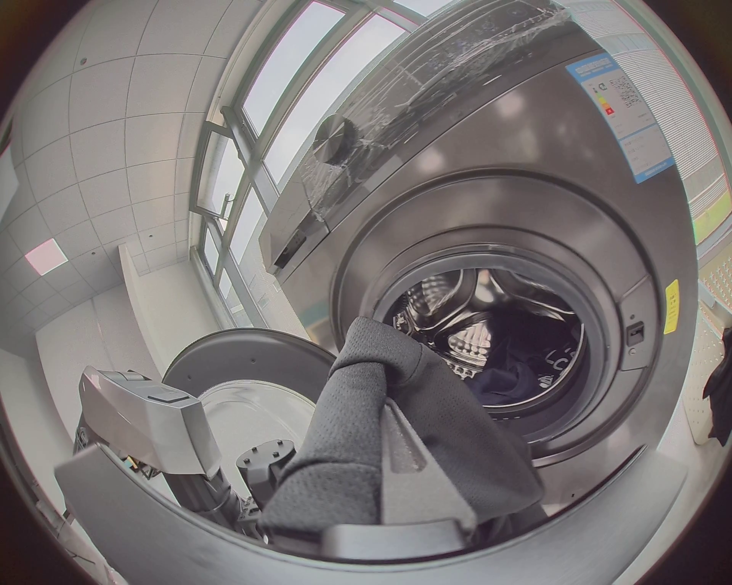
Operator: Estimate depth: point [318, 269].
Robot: 0.300 metres
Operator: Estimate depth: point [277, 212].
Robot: 0.310 metres
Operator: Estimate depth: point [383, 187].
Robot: 0.190 metres
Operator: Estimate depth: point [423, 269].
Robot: 0.208 metres
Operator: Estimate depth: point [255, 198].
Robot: 1.612 metres
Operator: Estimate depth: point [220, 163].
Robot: 1.750 metres
